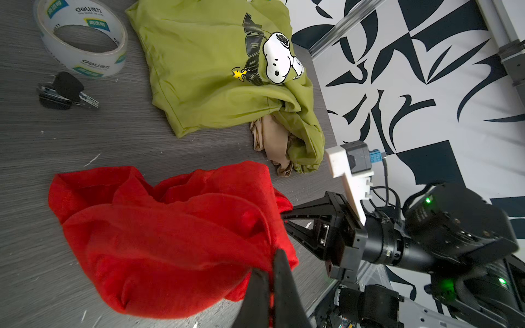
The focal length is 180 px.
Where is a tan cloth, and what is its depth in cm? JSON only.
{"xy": [270, 133], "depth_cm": 43.8}
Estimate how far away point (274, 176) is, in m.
0.455
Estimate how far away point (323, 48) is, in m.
0.749
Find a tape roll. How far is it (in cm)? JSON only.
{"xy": [55, 14], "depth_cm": 24.2}
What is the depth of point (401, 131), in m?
0.609
